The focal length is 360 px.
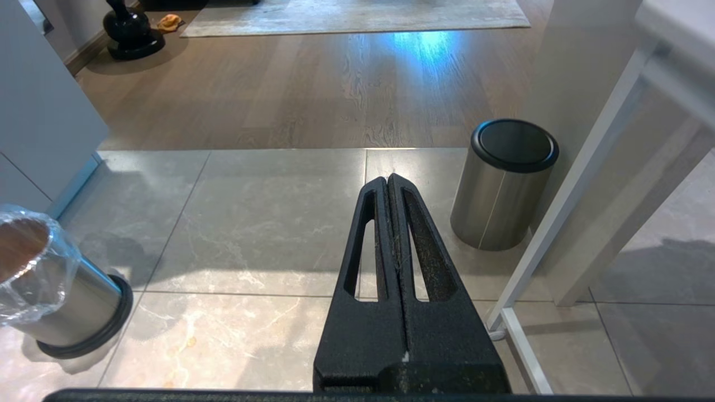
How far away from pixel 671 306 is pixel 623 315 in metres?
0.130

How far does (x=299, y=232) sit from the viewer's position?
3.545 feet

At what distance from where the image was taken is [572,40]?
813 mm

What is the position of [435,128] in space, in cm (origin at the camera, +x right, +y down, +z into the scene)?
(29.2, -28.8, 137.8)

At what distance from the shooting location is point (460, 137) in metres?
1.342

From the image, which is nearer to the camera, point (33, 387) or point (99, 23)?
point (33, 387)

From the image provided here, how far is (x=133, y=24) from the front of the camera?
176.4cm

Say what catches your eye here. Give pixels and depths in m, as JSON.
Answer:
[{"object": "trash bin", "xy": [42, 285], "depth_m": 0.715}]

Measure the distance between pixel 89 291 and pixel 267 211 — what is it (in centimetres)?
49.4

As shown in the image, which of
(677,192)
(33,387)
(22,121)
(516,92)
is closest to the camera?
(33,387)

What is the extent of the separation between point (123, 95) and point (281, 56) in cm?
75.4

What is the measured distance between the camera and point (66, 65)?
1765 millimetres

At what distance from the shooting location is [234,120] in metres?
1.468

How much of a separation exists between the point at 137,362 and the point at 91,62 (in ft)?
5.691

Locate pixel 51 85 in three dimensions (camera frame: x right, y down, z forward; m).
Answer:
(-0.917, -0.353, 1.056)

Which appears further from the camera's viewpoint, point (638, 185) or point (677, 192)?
point (677, 192)

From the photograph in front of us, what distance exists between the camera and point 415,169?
1233 millimetres

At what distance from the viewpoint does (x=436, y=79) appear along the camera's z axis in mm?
1606
